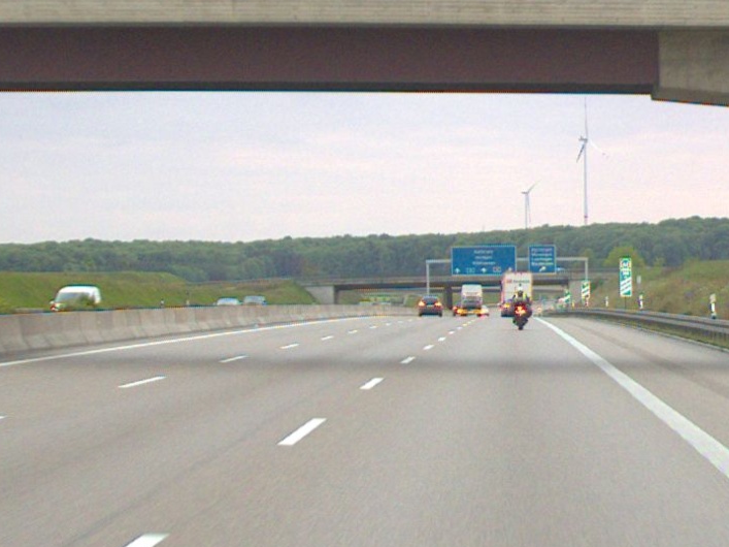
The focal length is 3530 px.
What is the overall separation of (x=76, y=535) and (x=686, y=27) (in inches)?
1885

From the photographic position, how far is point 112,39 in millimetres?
68093

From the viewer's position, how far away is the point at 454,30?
222 ft

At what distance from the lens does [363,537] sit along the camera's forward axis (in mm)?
20791

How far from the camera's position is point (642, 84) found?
233 ft

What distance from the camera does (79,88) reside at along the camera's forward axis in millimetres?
71611

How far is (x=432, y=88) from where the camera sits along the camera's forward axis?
235ft

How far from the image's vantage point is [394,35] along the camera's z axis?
223 ft

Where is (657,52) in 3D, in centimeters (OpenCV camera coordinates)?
(561, -420, 6760)

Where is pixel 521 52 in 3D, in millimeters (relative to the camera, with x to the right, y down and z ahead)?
(3012, -4205, 67740)

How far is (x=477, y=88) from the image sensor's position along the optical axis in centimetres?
7154

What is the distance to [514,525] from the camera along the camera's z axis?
71.5 ft

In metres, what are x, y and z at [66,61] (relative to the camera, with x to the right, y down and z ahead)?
(-5.70, -4.03, 68.18)
